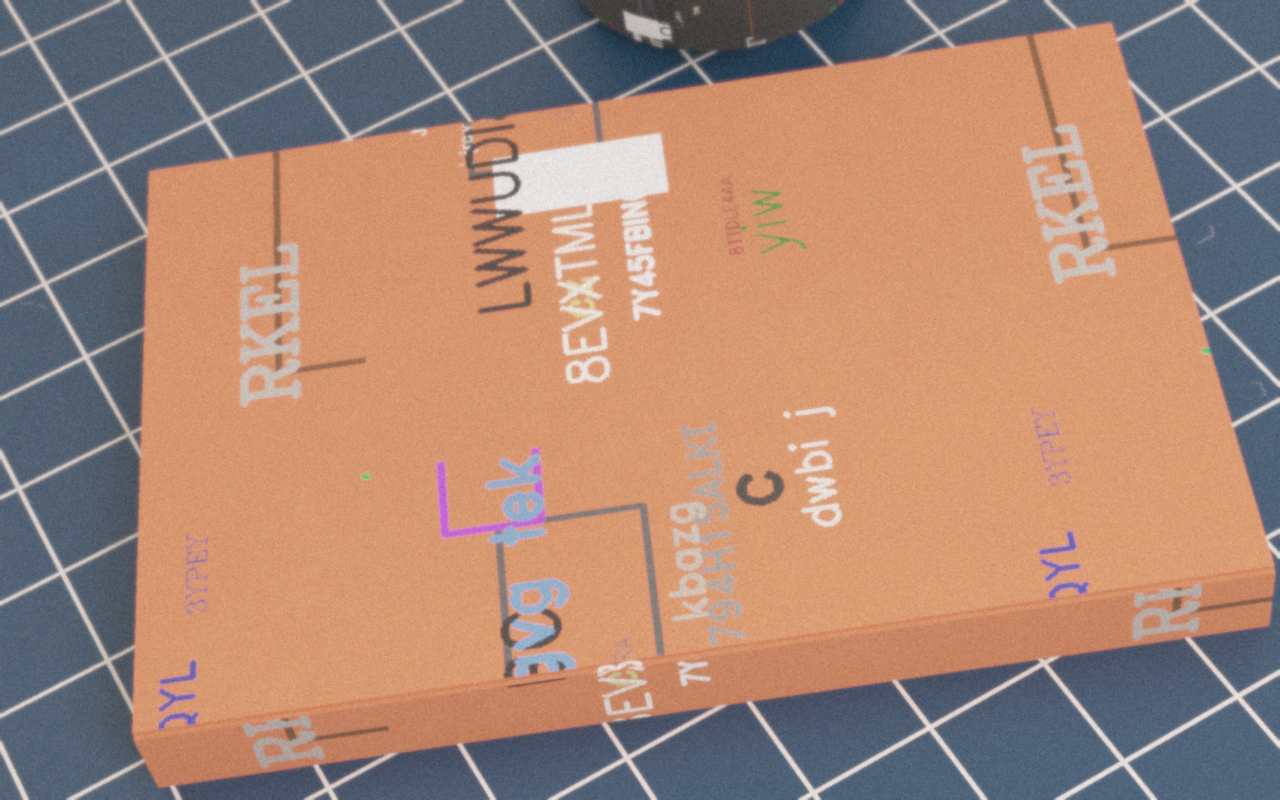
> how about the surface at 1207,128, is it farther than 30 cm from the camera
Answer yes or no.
yes
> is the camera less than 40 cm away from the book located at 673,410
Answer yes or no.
no
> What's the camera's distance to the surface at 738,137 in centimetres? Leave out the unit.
57.2
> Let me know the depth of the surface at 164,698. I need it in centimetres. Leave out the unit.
50.0
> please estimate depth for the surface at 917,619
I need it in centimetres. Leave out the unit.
49.1
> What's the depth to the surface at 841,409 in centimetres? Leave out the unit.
52.3
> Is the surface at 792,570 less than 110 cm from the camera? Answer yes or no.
yes
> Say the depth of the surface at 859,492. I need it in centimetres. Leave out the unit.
51.0
